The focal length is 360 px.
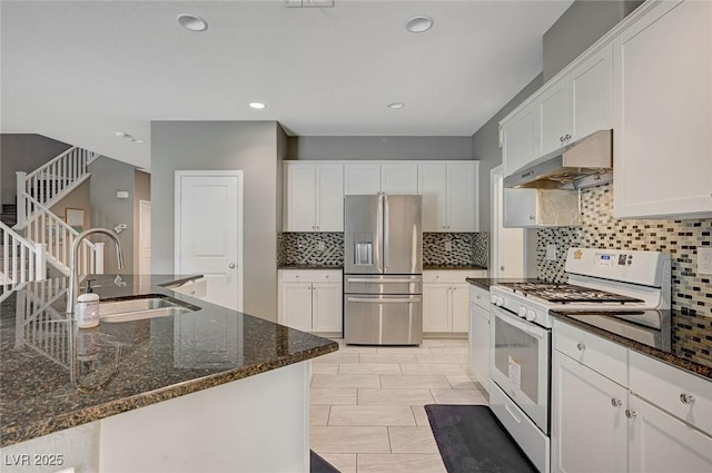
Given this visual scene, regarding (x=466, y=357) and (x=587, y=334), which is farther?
(x=466, y=357)

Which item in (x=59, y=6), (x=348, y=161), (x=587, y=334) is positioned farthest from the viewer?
(x=348, y=161)

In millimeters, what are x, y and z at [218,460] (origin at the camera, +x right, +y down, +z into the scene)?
(-368, 598, 960)

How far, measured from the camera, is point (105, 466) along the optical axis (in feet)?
2.61

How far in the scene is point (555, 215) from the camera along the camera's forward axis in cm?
243

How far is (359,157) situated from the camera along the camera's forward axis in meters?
4.88

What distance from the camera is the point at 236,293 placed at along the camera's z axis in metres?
4.26

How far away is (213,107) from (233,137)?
19.5 inches

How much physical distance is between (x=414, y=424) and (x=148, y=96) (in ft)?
12.4

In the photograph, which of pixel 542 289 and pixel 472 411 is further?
pixel 472 411

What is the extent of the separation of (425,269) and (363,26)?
285 cm

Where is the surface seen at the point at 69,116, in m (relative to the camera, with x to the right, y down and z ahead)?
(-3.29, -1.38, 4.12)

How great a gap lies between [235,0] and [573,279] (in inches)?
107

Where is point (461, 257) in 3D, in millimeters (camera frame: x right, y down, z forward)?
(1454, 292, 4965)

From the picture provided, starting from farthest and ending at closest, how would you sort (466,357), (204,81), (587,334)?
(466,357)
(204,81)
(587,334)

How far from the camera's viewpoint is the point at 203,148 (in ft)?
14.1

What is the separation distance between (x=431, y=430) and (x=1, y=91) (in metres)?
4.79

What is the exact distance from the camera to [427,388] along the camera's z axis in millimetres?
3055

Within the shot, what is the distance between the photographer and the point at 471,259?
4.95 m

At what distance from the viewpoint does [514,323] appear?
83.0 inches

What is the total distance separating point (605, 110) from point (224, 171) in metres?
3.74

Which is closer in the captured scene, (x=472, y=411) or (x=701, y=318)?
(x=701, y=318)

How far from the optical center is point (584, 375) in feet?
4.99
